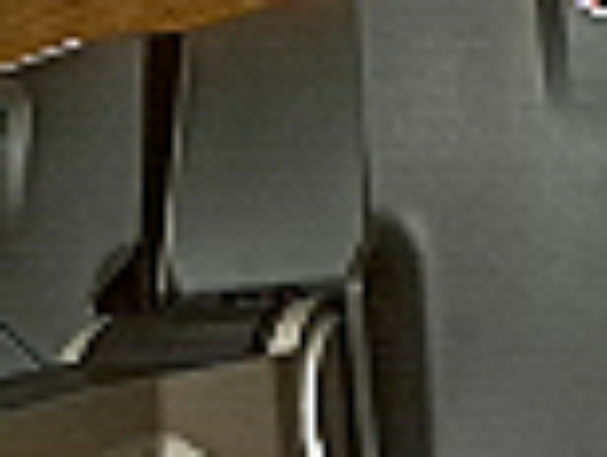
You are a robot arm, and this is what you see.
Compared to the spot at pixel column 342, row 366, how much farther from the lens is the spot at pixel column 169, row 130 (inches)? Number only. 7.2
What's the distance to the spot at pixel column 484, row 27 from the camera position (inches)? Number only. 18.0
From this vantage point, how far off is the spot at pixel column 508, row 256 (inches)? Number only. 16.8
Guess how far the spot at pixel column 327, row 263 is from the lens. I need it in inches. Number only. 20.2
Tell me the distance from the viewpoint to the spot at pixel column 595, row 74. I need it in inches. Number only. 16.5
